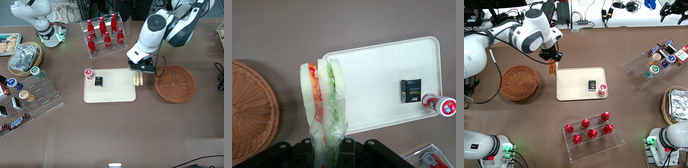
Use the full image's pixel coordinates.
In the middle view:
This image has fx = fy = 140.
Along the viewing direction, how far away is the tray seen at column 378, row 84?
approx. 17in

Which of the spot at column 256, row 25 and the sandwich seen at column 323, row 104 is at the front, depth-wise?
the sandwich seen at column 323, row 104

Which one is more distant from the lens: the spot at column 350, row 48 or the spot at column 341, row 104?
the spot at column 350, row 48

What's the depth to the spot at column 364, row 89?
approx. 17in

What's the camera's distance to the spot at column 426, row 123?
approx. 19in

